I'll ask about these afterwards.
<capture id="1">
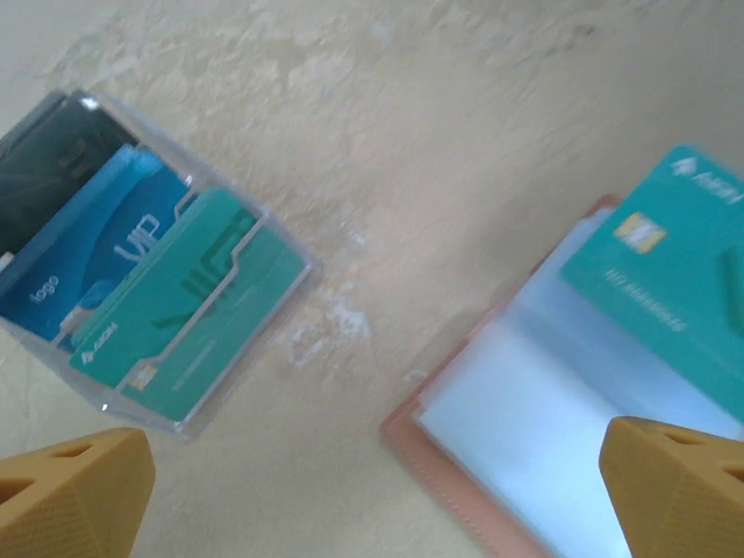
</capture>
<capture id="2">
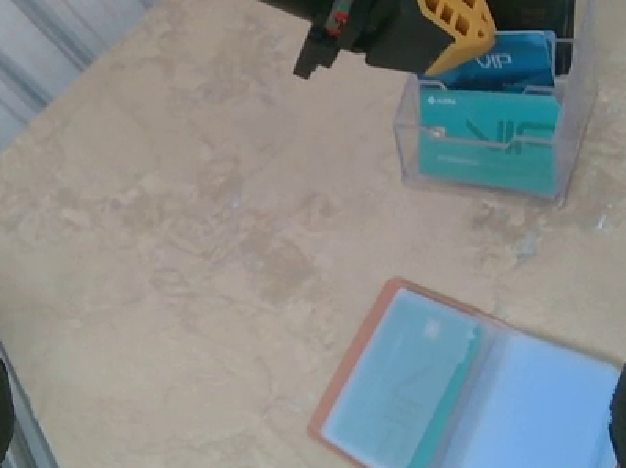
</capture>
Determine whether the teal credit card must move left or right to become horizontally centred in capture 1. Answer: right
